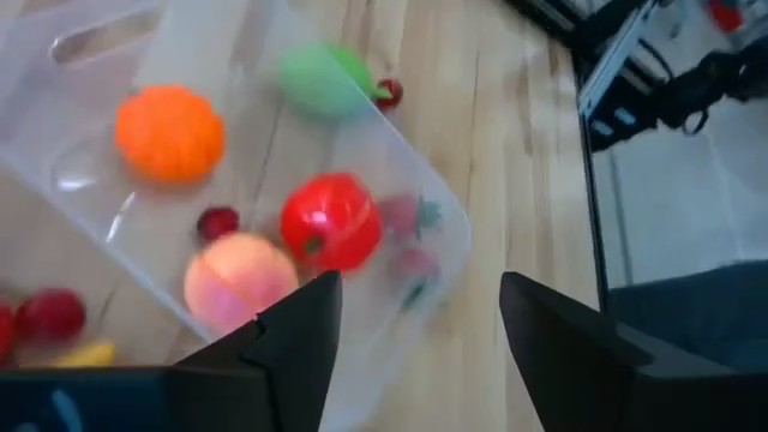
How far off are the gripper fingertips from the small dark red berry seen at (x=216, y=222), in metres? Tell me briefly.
About 0.140 m straight-line.
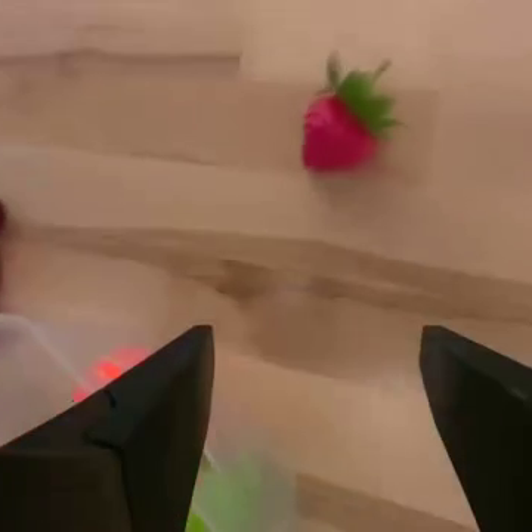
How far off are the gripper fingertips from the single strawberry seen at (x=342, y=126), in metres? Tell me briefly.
About 0.118 m straight-line.
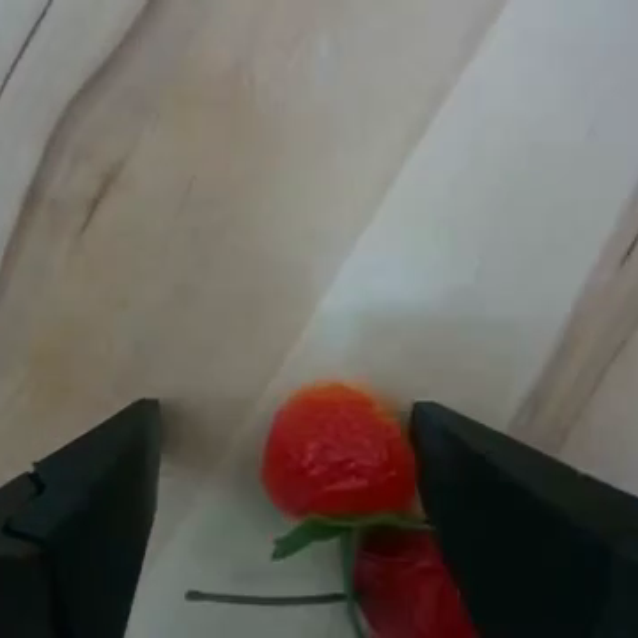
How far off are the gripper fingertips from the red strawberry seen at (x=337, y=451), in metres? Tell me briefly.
About 0.017 m straight-line.
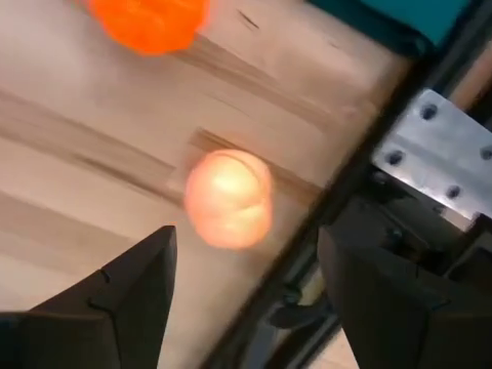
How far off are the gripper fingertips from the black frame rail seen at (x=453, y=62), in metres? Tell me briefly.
About 0.159 m straight-line.
